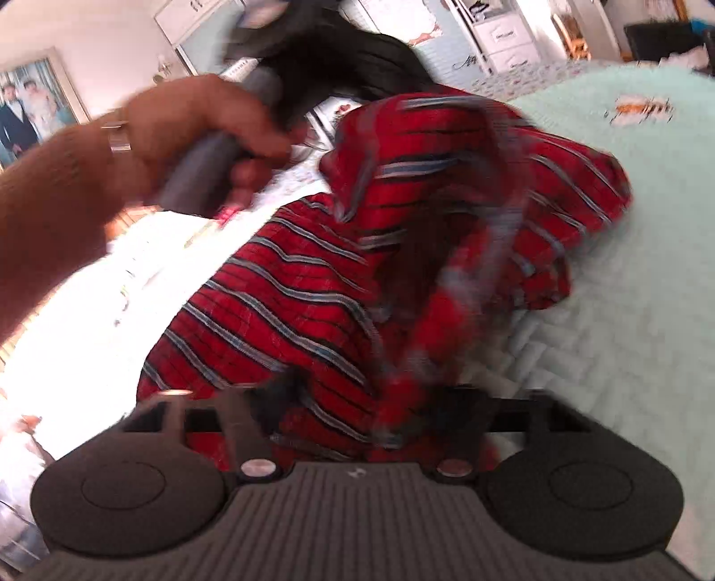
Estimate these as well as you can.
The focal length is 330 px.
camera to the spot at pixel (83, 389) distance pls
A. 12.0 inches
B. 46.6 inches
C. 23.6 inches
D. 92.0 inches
C
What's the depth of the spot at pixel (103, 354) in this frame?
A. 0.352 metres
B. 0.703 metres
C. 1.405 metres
B
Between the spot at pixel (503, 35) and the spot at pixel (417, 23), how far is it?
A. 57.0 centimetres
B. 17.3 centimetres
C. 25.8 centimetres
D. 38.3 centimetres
A
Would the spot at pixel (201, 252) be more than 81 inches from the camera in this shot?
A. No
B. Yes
A
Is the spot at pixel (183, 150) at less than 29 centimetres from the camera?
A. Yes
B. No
A
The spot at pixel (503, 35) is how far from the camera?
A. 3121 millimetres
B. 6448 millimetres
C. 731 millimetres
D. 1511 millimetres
D
